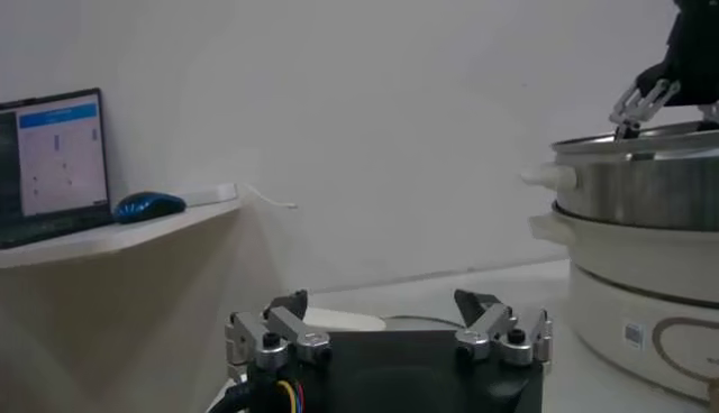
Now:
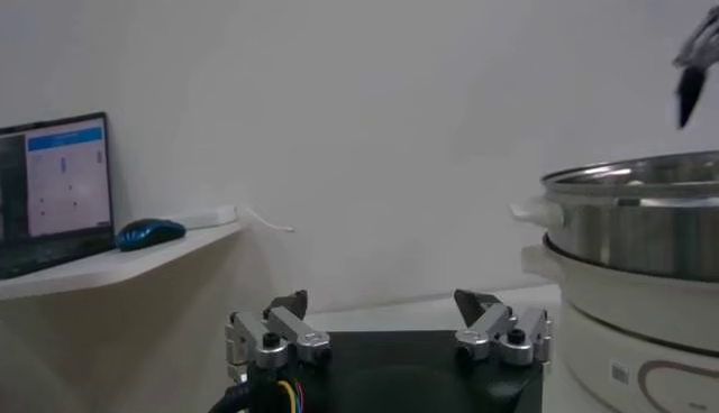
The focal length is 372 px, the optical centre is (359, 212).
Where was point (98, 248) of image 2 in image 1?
[95, 223]
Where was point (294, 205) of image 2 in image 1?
[295, 183]
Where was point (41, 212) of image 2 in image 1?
[34, 191]
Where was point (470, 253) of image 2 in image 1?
[473, 229]
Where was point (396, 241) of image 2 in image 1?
[398, 219]
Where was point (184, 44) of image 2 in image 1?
[180, 17]
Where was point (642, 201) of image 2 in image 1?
[656, 154]
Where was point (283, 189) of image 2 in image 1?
[284, 166]
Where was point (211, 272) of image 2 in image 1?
[211, 251]
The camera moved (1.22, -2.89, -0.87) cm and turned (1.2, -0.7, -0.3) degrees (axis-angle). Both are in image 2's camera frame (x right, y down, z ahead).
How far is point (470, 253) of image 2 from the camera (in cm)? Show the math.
In image 1: (473, 229)
Lens distortion: small
Without the rotation = (473, 229) rotated by (-1.2, 0.7, 0.3) degrees = (478, 238)
Shift in y = 238 − 253 = -15 px
Pixels from centre = 238 − 212 = 26 px
Depth = (focal length × move down − pixels from centre × move ahead) ÷ shift = (372 × (-2.89) − 26 × (-0.87)) ÷ (-15) = (-1075.08 − (-22.62)) ÷ (-15) = -1052.46 ÷ (-15) = 70.2 cm
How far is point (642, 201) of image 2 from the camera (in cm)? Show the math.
In image 1: (656, 154)
Lens distortion: small
Without the rotation = (656, 154) rotated by (-1.2, 0.7, 0.3) degrees = (663, 163)
Shift in y = 163 − 201 = -38 px
Pixels from centre = 163 − 212 = -49 px
Depth = (focal length × move down − pixels from centre × move ahead) ÷ shift = (372 × (-2.89) − (-49) × (-0.87)) ÷ (-38) = (-1075.08 − 42.63) ÷ (-38) = -1117.71 ÷ (-38) = 29.4 cm
